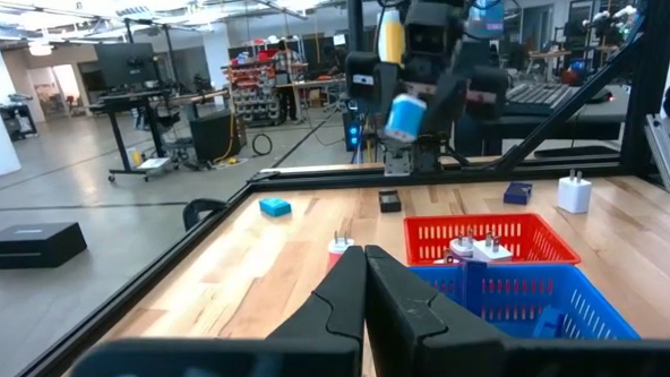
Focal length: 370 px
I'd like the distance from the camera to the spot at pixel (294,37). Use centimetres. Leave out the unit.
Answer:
475.1
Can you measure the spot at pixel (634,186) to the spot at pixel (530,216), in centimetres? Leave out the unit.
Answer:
33.1
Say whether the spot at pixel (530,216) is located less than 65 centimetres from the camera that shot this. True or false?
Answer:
True.
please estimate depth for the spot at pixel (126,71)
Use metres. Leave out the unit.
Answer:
3.423
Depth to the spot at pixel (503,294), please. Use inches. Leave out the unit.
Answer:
13.0
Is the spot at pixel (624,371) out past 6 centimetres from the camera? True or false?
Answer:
False.
